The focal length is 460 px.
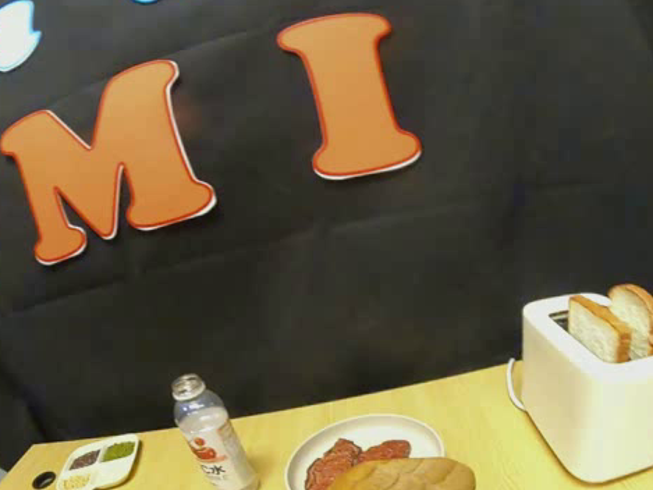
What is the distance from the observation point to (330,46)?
62.9 centimetres

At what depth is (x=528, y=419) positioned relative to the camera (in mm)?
495

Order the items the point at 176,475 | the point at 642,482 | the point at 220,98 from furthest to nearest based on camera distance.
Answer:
the point at 220,98, the point at 176,475, the point at 642,482

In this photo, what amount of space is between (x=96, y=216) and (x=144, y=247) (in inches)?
4.20

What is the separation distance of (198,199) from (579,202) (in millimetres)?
607

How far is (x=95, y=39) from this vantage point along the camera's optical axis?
62.3 cm

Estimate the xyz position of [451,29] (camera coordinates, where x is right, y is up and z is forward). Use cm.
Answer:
(18.8, 39.9, 61.7)

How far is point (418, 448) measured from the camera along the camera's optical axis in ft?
1.590

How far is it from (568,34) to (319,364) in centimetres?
78.3

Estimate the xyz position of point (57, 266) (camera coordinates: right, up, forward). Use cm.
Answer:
(-48.1, -1.9, 70.4)

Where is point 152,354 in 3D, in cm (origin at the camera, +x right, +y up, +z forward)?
(-31.3, -20.8, 73.2)

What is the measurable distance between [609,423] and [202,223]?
0.621 metres

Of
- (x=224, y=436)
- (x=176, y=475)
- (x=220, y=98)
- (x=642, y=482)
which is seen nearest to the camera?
(x=642, y=482)

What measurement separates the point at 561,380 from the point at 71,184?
78.1 centimetres

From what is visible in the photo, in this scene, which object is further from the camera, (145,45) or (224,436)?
(145,45)

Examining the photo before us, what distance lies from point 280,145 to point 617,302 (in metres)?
0.510

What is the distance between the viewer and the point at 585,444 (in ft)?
1.098

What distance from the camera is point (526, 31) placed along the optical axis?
60.7 cm

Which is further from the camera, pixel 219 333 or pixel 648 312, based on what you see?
pixel 219 333

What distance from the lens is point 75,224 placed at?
690 mm

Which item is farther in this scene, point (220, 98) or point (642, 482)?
point (220, 98)

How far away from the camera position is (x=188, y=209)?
2.234 feet

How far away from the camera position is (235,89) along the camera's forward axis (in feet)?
2.116
